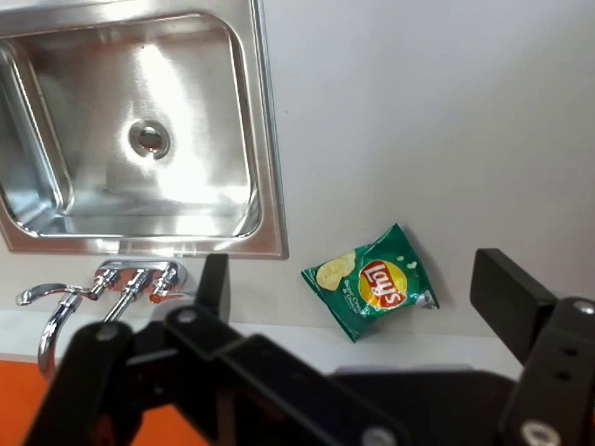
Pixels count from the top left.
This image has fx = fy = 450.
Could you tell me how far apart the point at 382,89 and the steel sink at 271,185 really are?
7.1 inches
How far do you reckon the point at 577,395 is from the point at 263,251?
22.3 inches
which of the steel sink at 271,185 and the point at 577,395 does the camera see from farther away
the steel sink at 271,185
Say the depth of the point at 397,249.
23.8 inches
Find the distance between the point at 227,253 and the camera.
25.8 inches
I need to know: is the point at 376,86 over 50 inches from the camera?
no
